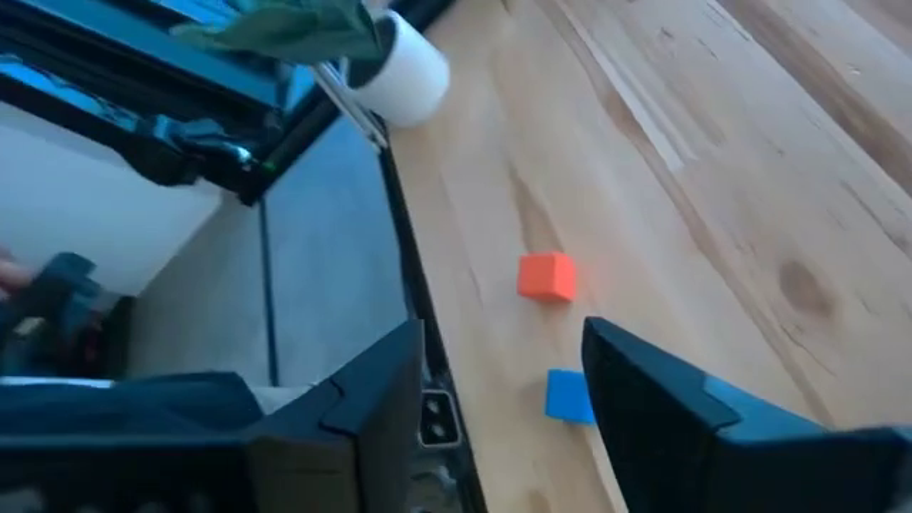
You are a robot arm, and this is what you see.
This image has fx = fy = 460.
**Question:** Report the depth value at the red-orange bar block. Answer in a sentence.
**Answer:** I'd estimate 324mm.

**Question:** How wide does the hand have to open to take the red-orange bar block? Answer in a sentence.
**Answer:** I'd put it at 41mm.

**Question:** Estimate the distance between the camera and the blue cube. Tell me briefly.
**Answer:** Depth: 292mm.

